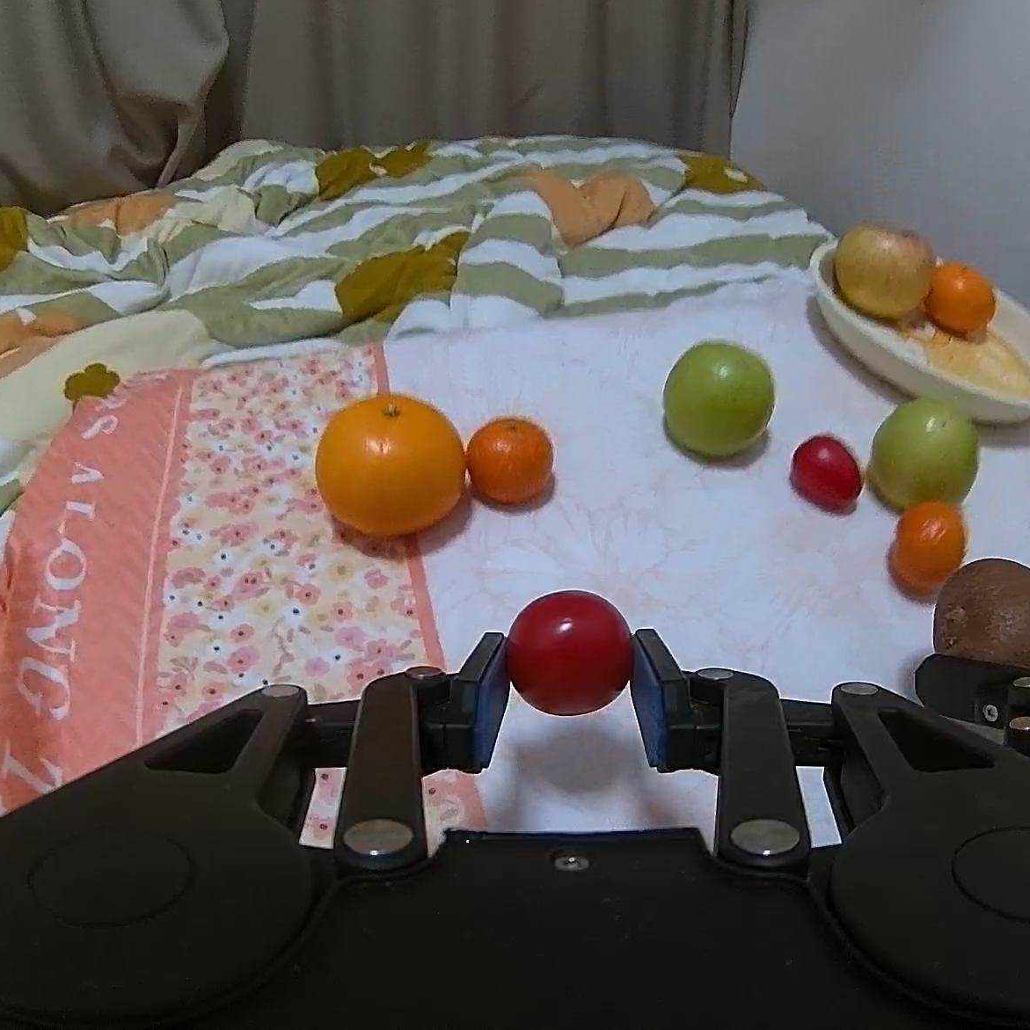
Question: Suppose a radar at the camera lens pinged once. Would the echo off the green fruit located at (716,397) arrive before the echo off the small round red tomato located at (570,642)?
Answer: no

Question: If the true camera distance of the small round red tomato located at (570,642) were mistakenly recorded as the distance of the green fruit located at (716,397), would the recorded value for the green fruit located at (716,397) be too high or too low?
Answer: too low

